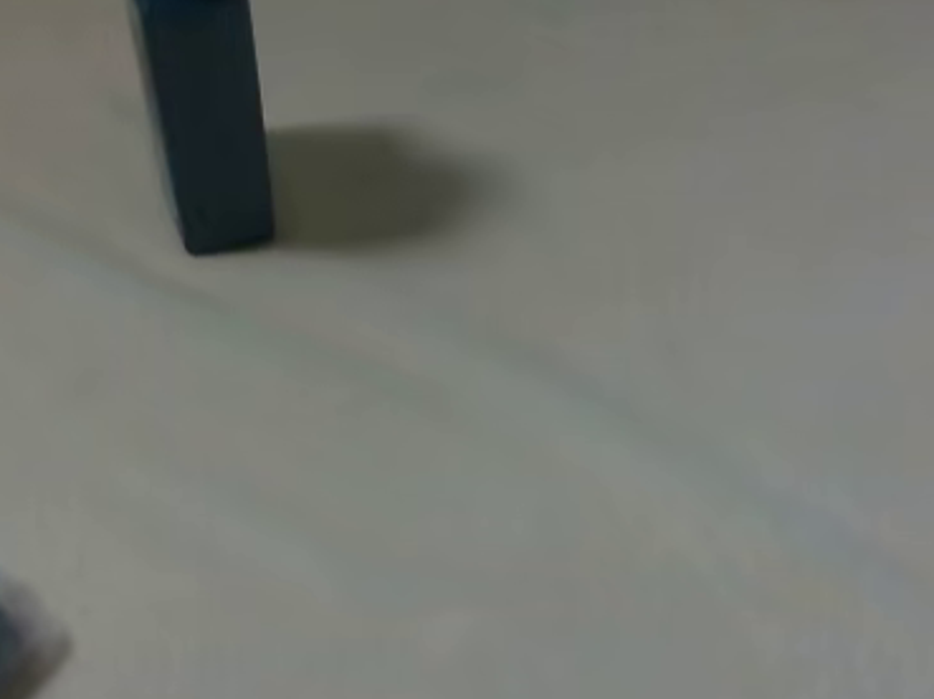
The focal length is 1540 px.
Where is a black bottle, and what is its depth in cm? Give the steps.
Pixel: (193, 51)
Opposite edges: (137, 45), (251, 21)
Apparent span = √((251 - 137)² + (45 - 21)²) = 116 px
Real span ≈ 3.5 cm
Distance = focal length · real span / apparent span = 1540 · 3.5 / 116 = 46.5 cm
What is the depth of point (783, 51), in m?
0.613
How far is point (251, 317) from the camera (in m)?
0.522
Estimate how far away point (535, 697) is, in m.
0.427
